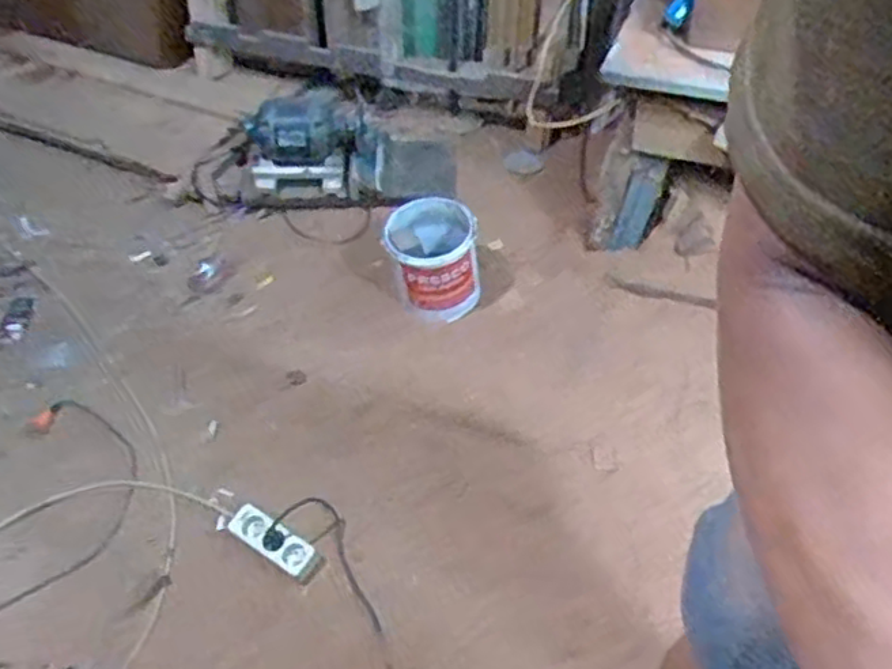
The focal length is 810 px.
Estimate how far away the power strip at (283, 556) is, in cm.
138.2
